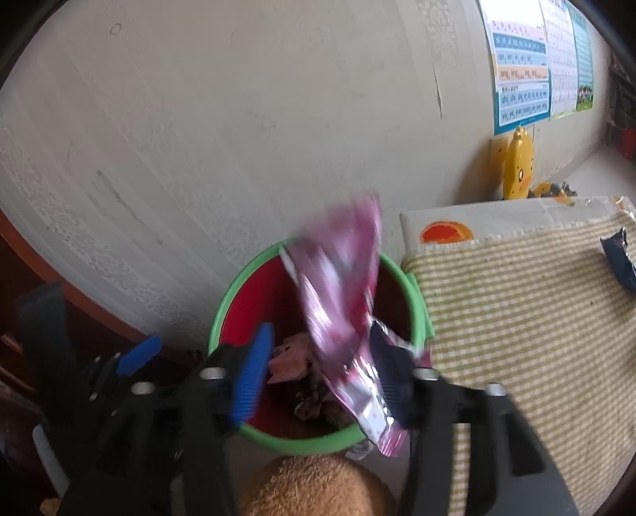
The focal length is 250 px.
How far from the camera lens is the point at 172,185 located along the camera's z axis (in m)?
0.323

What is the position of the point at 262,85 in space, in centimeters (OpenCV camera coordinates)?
(-7.9, -25.5, 26.6)

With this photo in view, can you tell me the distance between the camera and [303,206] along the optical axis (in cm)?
43.9

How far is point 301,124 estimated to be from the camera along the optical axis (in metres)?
0.329

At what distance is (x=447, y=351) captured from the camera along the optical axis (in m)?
0.197

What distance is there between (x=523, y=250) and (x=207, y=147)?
0.448 meters

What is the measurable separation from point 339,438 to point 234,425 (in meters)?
0.129

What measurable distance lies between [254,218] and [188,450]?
0.413 m

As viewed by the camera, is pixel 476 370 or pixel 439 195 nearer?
pixel 476 370

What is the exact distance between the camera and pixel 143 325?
1.679 ft

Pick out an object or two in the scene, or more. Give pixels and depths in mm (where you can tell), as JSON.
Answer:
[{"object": "striped green-and-cream cloth", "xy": [517, 318], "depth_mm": 182}, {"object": "dark blue wrapper", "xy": [622, 258]}, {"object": "pink wrapper", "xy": [338, 302]}, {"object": "poster", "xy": [529, 59]}]

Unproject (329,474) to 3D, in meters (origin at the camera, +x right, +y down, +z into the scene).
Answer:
(0.010, 0.188, 0.164)

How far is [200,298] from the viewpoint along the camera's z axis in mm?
515

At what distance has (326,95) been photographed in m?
0.305

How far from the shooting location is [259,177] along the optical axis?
371 mm

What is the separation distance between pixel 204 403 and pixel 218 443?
0.055 ft

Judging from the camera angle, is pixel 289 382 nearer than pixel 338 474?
No

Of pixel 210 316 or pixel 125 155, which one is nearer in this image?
pixel 125 155
